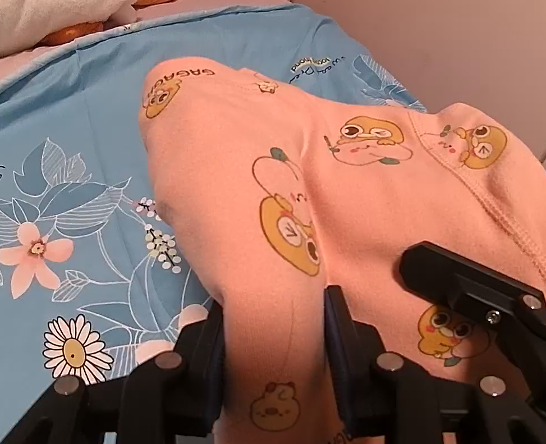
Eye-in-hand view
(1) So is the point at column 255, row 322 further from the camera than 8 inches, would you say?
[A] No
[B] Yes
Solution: A
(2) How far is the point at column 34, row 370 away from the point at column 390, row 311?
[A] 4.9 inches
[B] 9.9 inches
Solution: B
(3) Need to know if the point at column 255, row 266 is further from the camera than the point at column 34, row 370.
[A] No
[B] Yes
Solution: A
